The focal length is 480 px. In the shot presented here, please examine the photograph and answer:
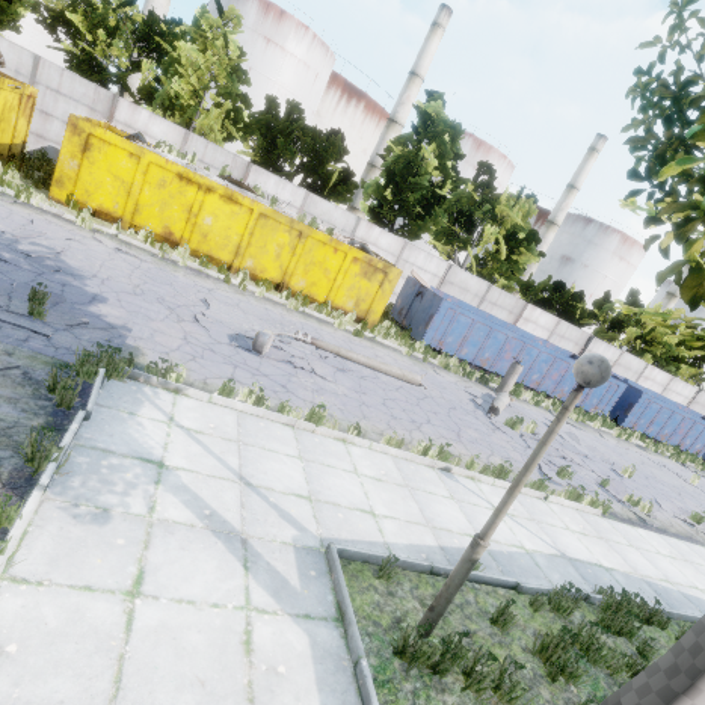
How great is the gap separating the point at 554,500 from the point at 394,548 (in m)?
5.87

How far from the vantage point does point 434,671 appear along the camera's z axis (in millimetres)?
4616

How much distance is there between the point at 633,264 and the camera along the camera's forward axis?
65.7 metres

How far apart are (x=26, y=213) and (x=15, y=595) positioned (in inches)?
489

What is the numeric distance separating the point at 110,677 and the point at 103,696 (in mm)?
146

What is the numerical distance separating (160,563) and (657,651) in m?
6.75

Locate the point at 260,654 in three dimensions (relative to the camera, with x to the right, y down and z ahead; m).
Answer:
(-0.79, 2.61, 4.05)

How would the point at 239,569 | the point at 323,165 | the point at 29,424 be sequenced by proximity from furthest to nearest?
1. the point at 323,165
2. the point at 29,424
3. the point at 239,569

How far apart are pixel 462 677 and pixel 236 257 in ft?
49.8

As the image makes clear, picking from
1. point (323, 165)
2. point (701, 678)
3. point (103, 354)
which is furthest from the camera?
point (323, 165)

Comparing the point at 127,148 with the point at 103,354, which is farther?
the point at 127,148

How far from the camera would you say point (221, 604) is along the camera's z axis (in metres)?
4.36

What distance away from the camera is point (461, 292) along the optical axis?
91.6 ft

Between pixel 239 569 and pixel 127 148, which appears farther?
pixel 127 148

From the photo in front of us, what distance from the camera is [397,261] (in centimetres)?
2647

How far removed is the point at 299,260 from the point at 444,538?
12882 mm

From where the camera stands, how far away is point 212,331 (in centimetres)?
1103

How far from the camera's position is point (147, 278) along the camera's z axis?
12.6 m

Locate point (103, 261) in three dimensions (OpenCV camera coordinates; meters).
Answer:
(-6.11, -2.20, 12.24)

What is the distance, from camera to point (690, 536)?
1292cm

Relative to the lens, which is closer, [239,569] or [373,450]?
[239,569]

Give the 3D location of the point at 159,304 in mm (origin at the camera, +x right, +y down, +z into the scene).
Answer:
(-4369, -1073, 11202)

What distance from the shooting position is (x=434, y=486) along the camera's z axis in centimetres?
865
